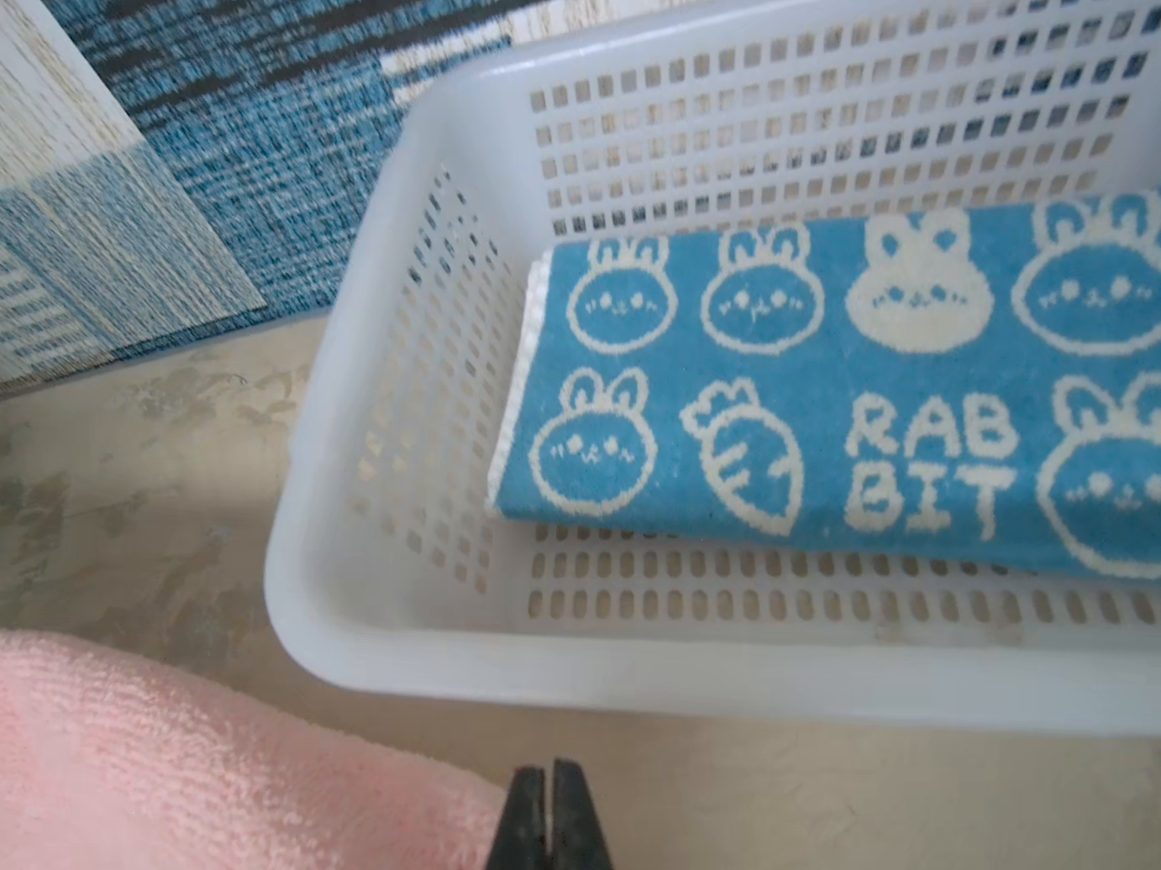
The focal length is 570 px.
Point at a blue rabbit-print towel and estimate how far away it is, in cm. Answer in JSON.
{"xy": [988, 384], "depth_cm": 20.5}
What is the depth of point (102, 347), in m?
0.421
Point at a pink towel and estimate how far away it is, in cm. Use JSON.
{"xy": [30, 814], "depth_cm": 15.5}
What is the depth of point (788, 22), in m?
0.235
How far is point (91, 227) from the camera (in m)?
0.354
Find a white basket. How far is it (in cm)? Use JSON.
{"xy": [809, 104], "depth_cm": 25.3}
